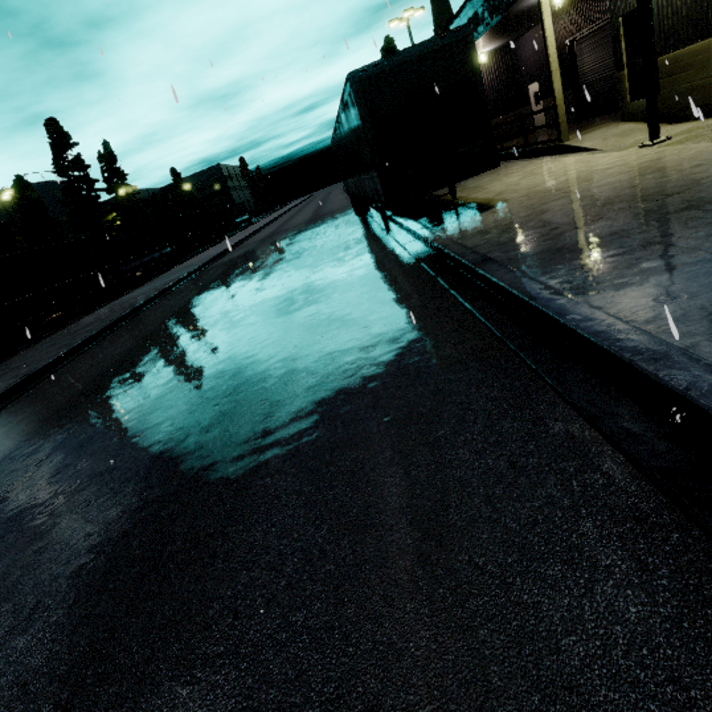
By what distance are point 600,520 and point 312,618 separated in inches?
65.1

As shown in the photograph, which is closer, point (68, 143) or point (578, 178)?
point (578, 178)

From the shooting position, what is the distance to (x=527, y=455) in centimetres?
296

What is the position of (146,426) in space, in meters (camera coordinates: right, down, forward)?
(-2.94, 0.99, 5.77)

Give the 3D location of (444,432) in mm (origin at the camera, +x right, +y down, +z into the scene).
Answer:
(702, 615, 3493)

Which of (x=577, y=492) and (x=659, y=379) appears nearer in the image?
(x=577, y=492)

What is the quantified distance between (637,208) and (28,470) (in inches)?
369

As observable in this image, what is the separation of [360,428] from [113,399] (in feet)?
18.9

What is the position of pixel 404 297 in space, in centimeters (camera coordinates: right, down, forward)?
(78, -98, 705)

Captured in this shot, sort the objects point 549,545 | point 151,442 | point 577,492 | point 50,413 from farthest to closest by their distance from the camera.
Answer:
point 50,413
point 151,442
point 577,492
point 549,545

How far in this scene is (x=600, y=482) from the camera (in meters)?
2.59

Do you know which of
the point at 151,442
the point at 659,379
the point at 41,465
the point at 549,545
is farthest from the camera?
the point at 41,465

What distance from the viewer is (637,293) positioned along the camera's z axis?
3931 millimetres

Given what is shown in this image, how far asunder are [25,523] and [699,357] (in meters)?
6.27

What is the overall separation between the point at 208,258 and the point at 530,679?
32141mm

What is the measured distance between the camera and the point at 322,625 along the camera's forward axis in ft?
7.63

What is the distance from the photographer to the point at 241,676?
2.21m

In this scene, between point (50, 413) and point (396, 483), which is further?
point (50, 413)

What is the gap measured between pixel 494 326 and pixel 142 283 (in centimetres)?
3369

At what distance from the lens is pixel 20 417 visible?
28.4 ft

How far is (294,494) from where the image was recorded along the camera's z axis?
3.40 metres

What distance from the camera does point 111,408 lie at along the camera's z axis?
23.2ft

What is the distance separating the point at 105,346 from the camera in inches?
518
